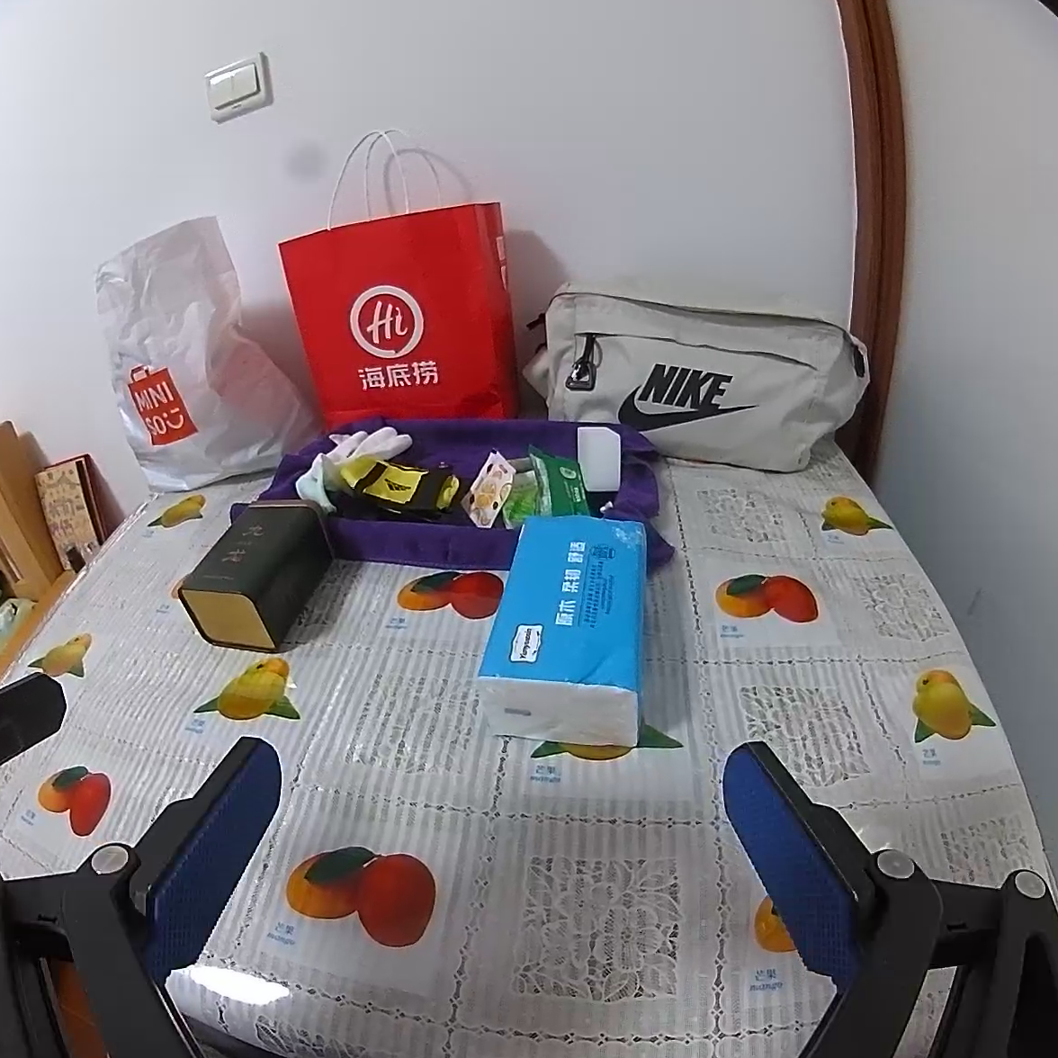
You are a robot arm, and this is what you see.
If the camera faces along -z, as in OpenGL, which would have the smaller z coordinate, the green packet located at (559, 478) or the blue-wrapped soft tissue pack?
(A) the blue-wrapped soft tissue pack
(B) the green packet

B

Dragging both straight at the camera, does the blue-wrapped soft tissue pack reach it after the green packet located at (559, 478)?
(A) no
(B) yes

A

